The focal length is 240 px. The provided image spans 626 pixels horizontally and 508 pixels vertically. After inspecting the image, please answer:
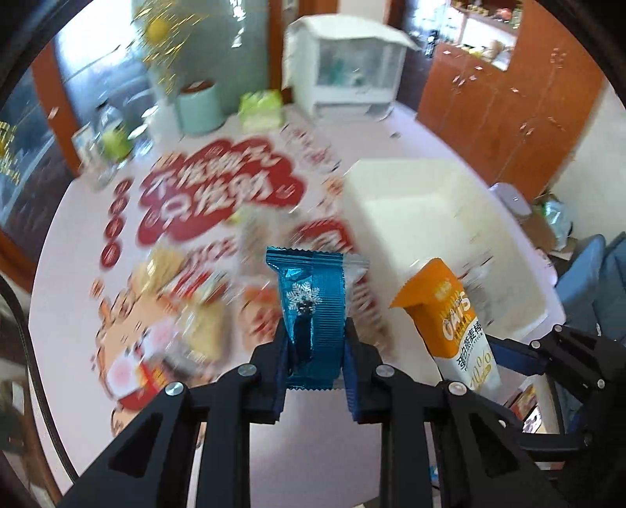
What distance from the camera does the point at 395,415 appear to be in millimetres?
57

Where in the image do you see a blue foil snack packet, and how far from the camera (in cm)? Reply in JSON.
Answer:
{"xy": [311, 309], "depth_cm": 10.3}

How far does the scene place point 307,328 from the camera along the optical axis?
0.332 feet

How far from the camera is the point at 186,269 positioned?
321 mm

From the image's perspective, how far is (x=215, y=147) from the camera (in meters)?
0.483

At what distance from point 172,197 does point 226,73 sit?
0.426 m

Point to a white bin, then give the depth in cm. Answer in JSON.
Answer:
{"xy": [423, 207], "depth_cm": 40.9}

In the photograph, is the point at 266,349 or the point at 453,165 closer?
the point at 266,349

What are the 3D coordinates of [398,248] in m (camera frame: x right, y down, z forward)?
(0.136, -0.026, 0.358)

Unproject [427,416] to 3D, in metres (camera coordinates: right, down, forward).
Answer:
(0.039, 0.051, 0.062)

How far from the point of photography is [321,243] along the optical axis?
0.356m

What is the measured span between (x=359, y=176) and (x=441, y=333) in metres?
0.300

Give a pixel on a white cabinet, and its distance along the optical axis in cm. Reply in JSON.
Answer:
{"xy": [348, 74], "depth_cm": 44.5}

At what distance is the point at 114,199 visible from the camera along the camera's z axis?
39.6 centimetres

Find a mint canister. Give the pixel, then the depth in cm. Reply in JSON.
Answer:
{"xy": [198, 108], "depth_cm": 44.7}

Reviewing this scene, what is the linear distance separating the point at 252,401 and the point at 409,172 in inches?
15.98

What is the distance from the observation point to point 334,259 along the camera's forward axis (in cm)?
11.1

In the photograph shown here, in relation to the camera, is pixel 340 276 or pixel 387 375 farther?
pixel 340 276

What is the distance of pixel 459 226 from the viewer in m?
0.393

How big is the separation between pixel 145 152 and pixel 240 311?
54.3 cm

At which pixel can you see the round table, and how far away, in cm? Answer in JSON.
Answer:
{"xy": [376, 129], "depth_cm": 55.9}

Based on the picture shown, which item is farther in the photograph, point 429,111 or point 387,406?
point 429,111

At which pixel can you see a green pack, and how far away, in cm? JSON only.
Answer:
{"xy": [261, 108], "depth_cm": 47.6}
